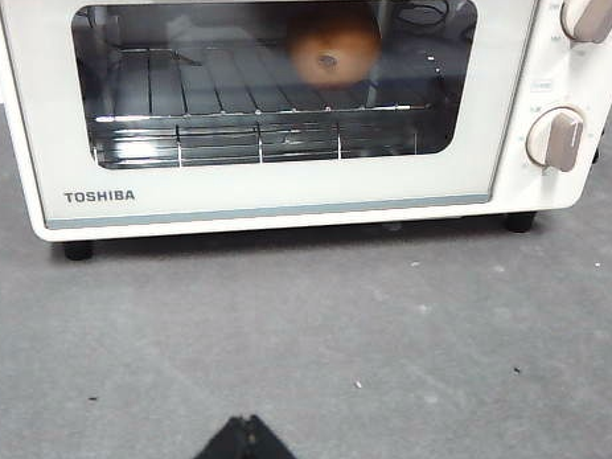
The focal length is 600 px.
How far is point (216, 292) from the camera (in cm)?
37.6
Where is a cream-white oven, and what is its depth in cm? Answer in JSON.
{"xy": [327, 127], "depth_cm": 36.6}
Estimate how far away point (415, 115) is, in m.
0.368
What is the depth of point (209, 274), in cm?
39.4
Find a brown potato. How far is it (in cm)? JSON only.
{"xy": [335, 49], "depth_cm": 34.1}
